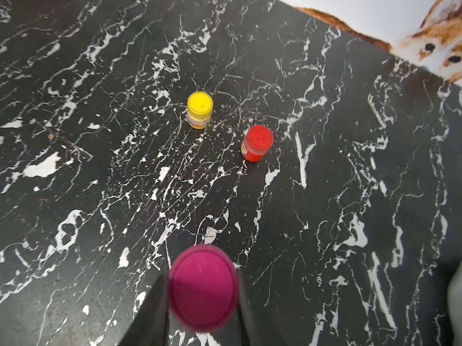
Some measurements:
Input: Checking: how far is the red jar at (257,142) from my camera right now?
A: 10 inches
B: 3 inches
C: 1 inch
D: 5 inches
Output: A
Input: Could a parallel gripper set to 2.5 inches close around the red jar at (257,142)?
A: No
B: Yes
Output: B
